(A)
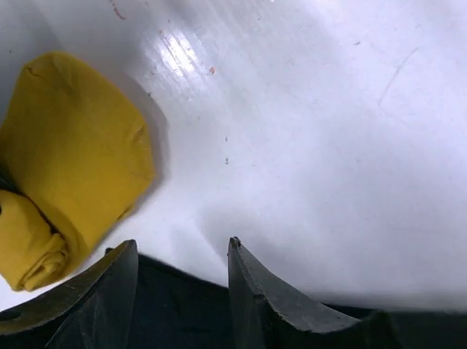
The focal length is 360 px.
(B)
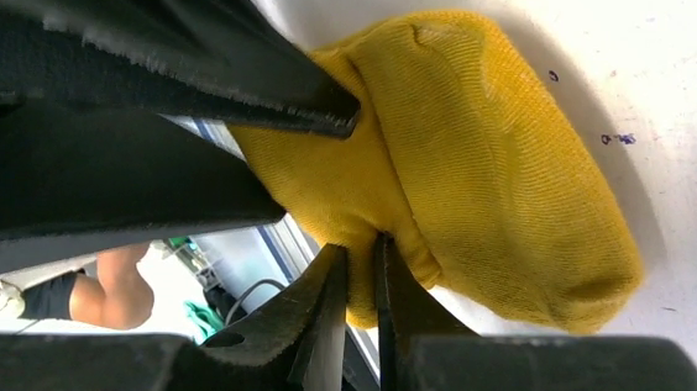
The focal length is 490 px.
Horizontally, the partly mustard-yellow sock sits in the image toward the right.
